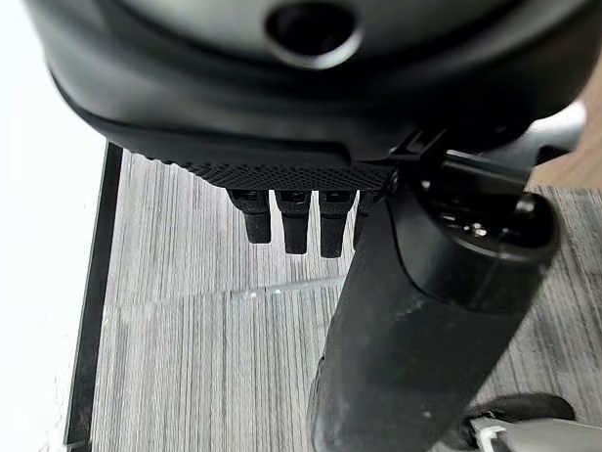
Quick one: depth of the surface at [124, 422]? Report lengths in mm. 630
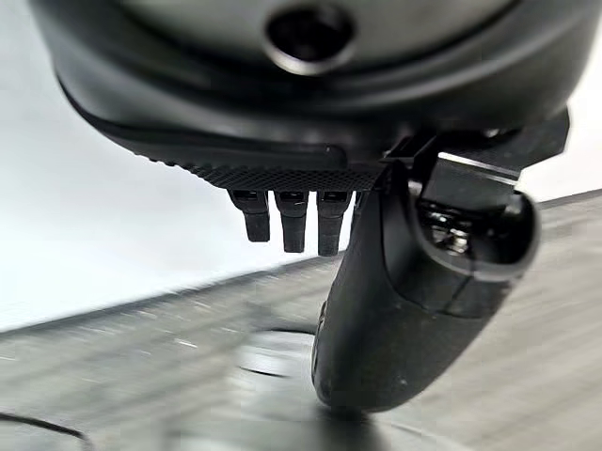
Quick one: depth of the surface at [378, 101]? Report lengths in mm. 54
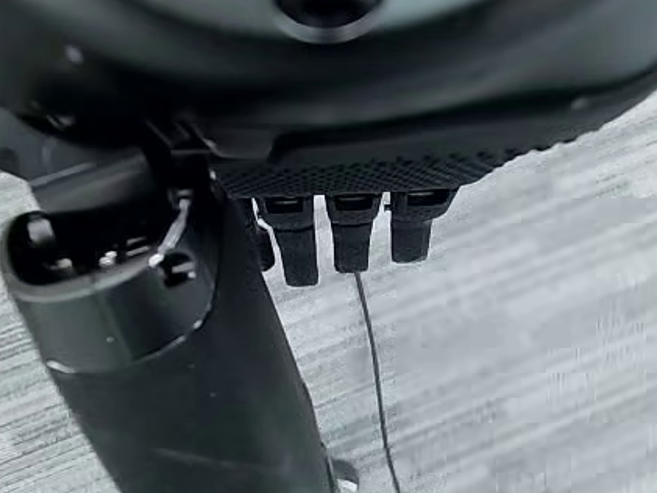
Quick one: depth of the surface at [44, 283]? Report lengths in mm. 62
